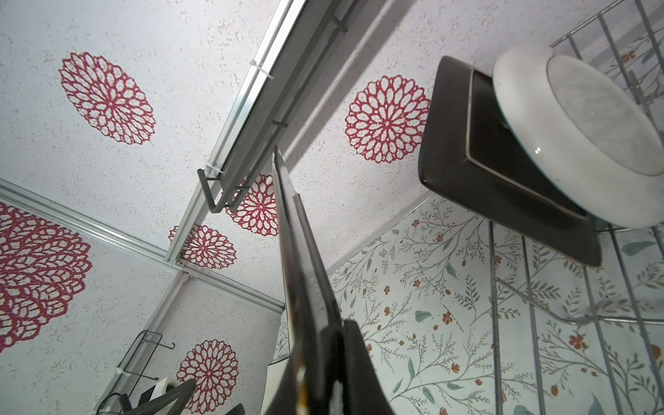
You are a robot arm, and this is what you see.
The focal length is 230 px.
- Estimate how far the round white plate seen at (582, 118) lies from point (489, 48) in the physical scene. Roughly is fine.
- 0.25 m.
- Estimate the distance from the camera to the dark plate seen at (496, 169). Roughly is fine.
- 0.21 m.
- Along the camera's viewing axis, how much farther is point (213, 247) than point (236, 123)? Roughly is fine.
- 0.28 m.
- the round white plate seen at (582, 118) or point (175, 339) nearer to camera
- The round white plate seen at (582, 118).
- Point (359, 87) and point (536, 178): which is further from the camera?
- Point (359, 87).
- What's the depth to point (489, 48)? Roughly is fine.
- 0.39 m.
- Does point (438, 15) lie beyond 0.75 m of the camera? True or false?
- False.
